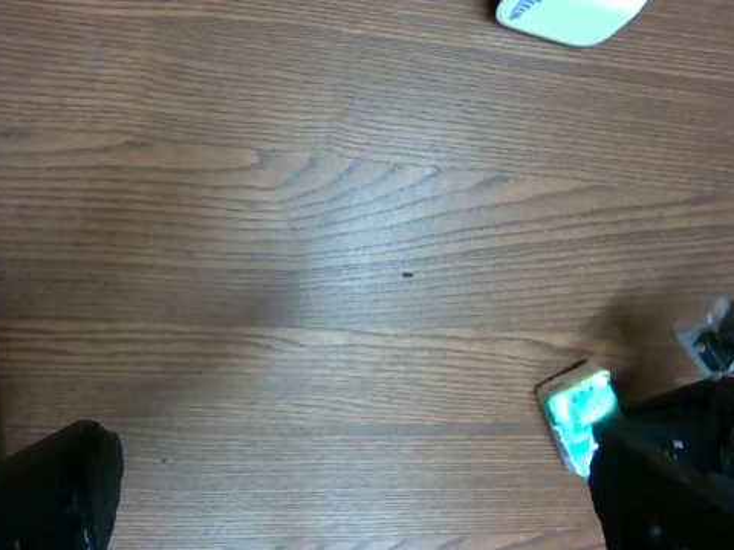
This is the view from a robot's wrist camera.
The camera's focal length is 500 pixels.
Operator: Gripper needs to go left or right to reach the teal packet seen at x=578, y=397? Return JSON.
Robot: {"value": "right"}
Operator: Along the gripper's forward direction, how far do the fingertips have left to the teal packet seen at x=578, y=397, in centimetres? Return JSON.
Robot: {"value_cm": 22.5}
